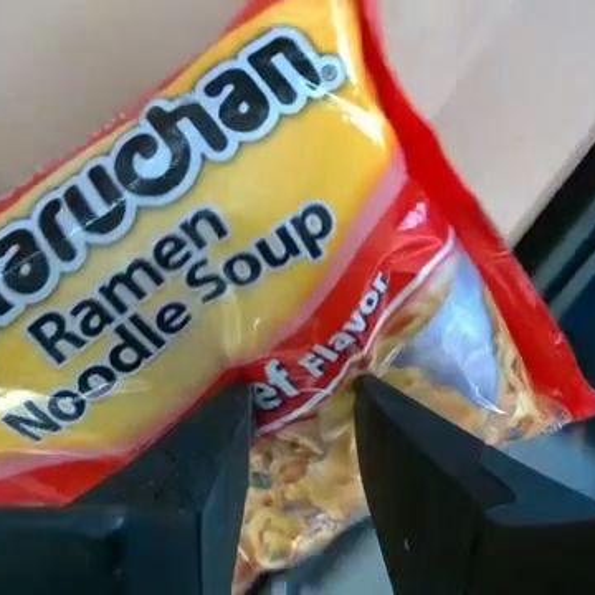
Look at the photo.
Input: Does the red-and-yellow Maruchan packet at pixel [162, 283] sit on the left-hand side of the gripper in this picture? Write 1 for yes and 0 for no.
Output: 1
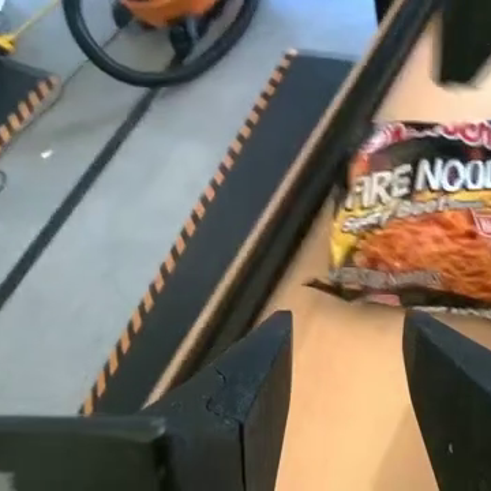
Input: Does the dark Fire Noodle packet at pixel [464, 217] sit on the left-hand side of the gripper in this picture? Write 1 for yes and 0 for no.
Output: 0
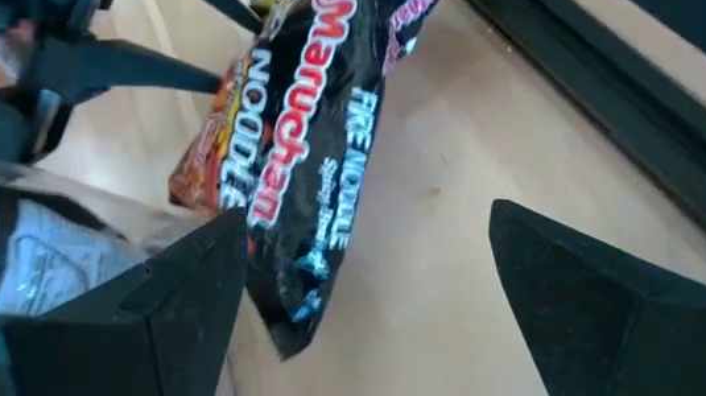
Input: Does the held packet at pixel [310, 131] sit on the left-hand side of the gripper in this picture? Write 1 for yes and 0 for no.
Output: 1
